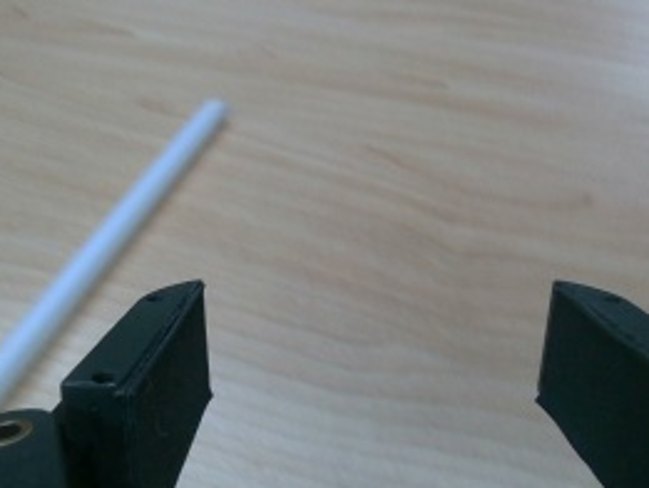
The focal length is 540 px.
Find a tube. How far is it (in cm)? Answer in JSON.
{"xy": [88, 270], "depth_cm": 20.0}
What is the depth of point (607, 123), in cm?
24.8
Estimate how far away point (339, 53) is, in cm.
28.4
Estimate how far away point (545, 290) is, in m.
0.197
